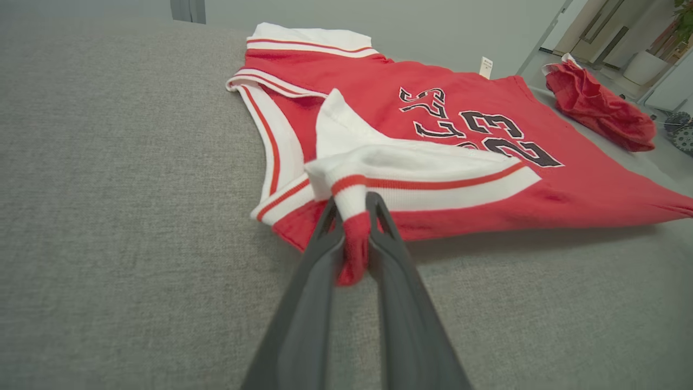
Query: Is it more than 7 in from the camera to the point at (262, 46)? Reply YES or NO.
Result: YES
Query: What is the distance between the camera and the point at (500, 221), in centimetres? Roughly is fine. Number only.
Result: 16
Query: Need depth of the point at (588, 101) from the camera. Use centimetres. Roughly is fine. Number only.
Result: 38
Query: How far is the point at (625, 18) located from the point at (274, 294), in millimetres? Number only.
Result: 4593
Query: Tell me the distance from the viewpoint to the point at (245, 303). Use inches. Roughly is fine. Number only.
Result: 5
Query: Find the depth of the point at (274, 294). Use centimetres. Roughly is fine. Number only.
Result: 12
